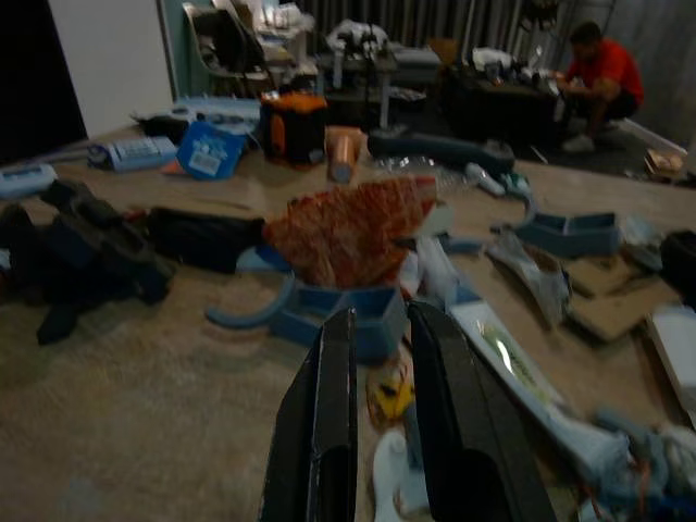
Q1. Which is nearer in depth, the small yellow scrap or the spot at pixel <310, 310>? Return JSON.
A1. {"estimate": "small yellow scrap"}

